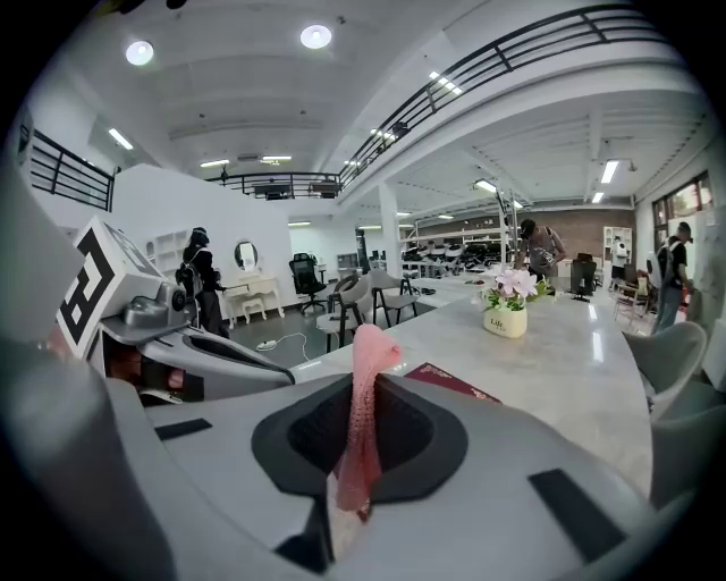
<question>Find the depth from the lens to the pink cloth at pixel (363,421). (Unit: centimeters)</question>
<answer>8.6</answer>
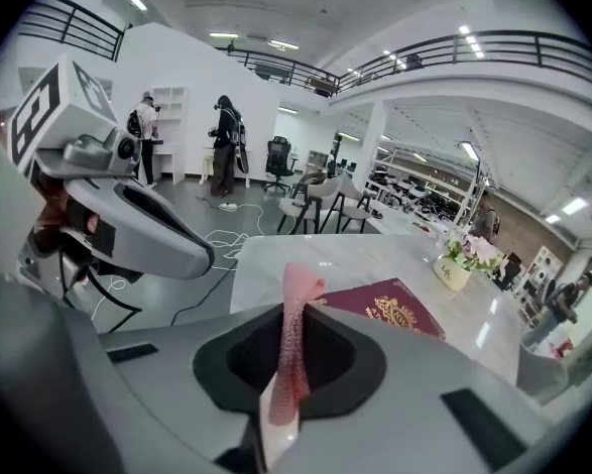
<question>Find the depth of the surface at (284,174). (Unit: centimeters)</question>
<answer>311.6</answer>
